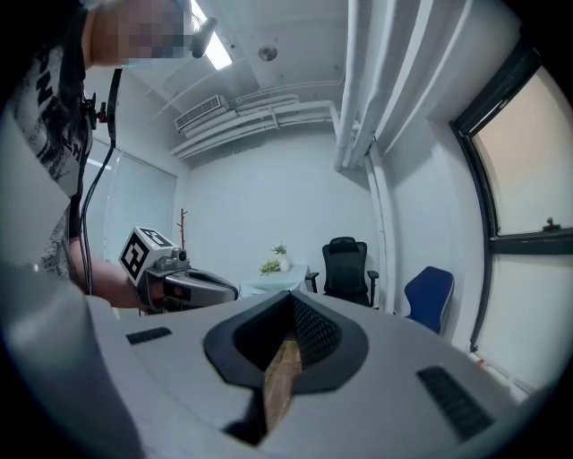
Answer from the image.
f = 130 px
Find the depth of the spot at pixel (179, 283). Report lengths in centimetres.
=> 14.2 centimetres
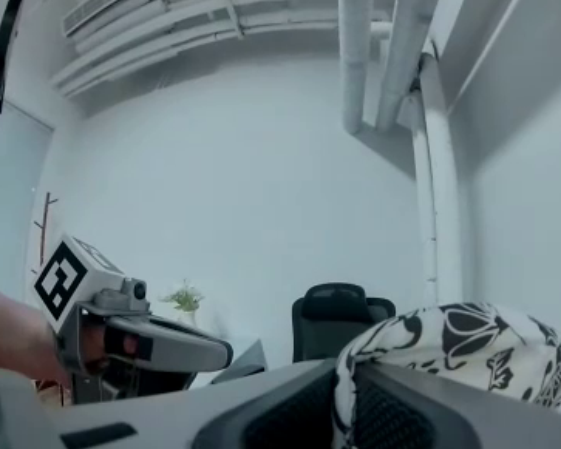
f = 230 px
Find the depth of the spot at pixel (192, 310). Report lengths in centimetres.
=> 109.1 centimetres
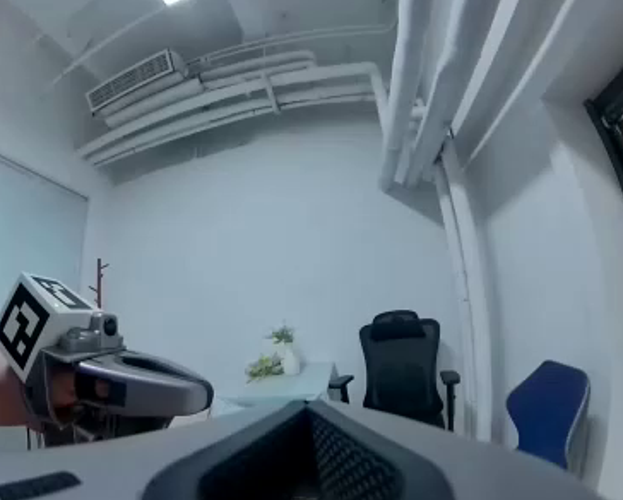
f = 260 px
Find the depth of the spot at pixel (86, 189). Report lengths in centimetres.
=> 214.4 centimetres
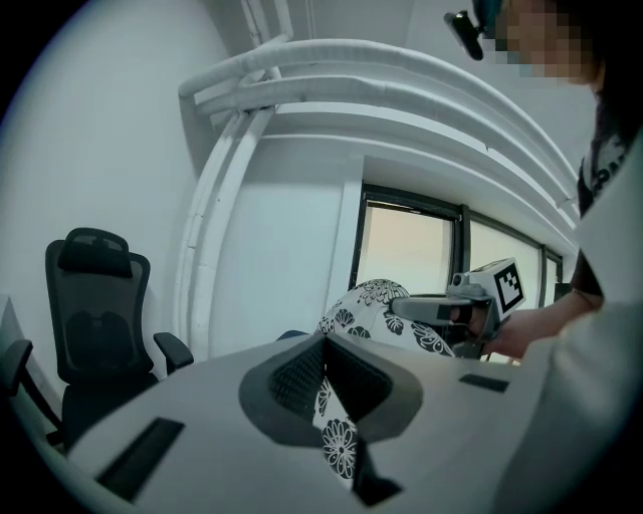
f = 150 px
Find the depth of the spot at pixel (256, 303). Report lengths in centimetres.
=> 78.6 centimetres
